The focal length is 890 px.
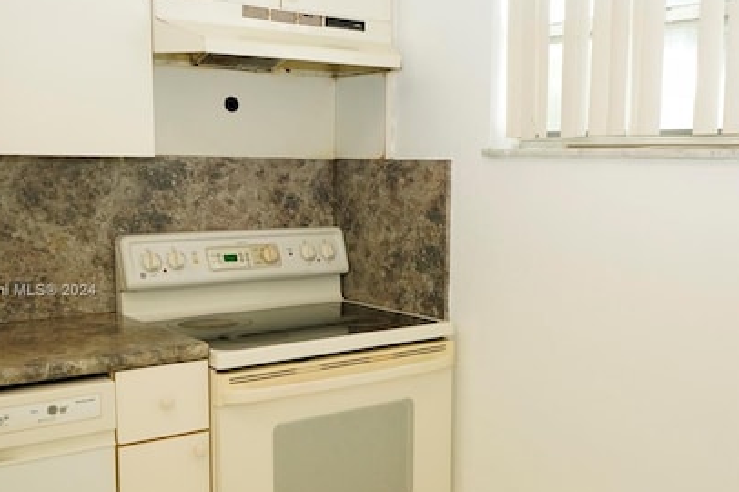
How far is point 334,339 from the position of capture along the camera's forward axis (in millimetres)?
2453

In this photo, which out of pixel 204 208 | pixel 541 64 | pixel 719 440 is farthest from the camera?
pixel 204 208

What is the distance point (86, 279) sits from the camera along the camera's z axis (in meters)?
2.71

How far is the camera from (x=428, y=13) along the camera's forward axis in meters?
2.78

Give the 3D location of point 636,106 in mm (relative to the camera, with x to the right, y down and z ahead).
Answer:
(648, -339, 2134)

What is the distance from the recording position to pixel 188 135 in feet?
9.52

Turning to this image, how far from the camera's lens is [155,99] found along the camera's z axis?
9.27 feet

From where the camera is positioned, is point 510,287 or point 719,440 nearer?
point 719,440

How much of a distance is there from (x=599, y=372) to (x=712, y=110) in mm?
726

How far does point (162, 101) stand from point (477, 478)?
1.52 metres

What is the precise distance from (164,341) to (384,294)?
88 centimetres

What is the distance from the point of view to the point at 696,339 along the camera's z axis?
203 centimetres

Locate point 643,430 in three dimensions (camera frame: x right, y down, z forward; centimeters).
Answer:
(69, 46, 216)

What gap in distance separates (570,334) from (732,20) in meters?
0.89

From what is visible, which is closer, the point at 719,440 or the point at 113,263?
the point at 719,440

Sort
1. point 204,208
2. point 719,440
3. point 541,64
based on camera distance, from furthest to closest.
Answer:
point 204,208
point 541,64
point 719,440

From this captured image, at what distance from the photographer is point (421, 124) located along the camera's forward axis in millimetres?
2828

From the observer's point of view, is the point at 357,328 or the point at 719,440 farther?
the point at 357,328

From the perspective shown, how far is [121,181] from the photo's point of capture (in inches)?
109

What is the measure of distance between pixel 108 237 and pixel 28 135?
1.68 ft

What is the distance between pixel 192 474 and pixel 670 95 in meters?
1.51

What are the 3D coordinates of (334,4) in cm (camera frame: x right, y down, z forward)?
(-10, -73, 275)

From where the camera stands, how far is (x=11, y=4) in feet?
7.37
